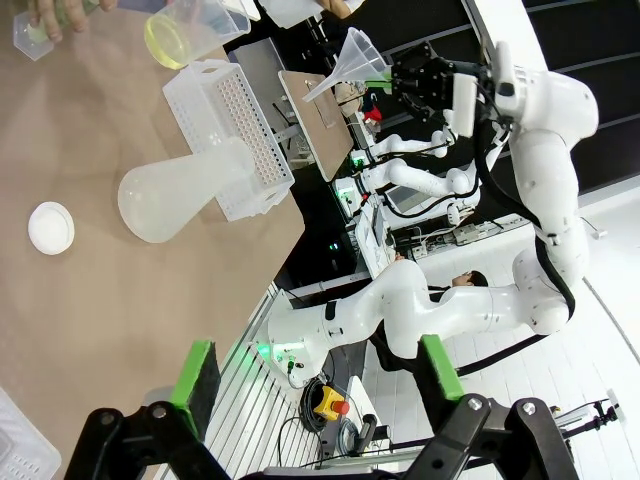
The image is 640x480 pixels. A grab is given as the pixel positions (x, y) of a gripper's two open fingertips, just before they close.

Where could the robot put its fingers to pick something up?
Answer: [[202, 132], [238, 197]]

